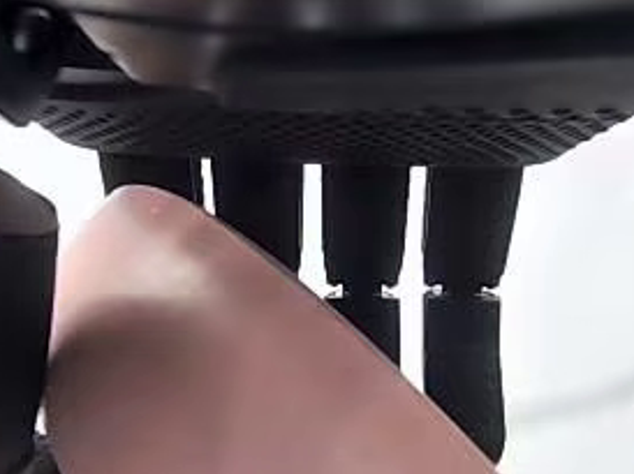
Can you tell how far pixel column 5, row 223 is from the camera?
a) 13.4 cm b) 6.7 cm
b
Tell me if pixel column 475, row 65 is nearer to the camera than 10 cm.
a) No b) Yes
b
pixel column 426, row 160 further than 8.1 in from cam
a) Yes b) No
b
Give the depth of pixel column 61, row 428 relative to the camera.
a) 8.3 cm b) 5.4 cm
a
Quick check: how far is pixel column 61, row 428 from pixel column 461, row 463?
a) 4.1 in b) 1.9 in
b
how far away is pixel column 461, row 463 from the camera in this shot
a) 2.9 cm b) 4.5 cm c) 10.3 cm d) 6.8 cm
d
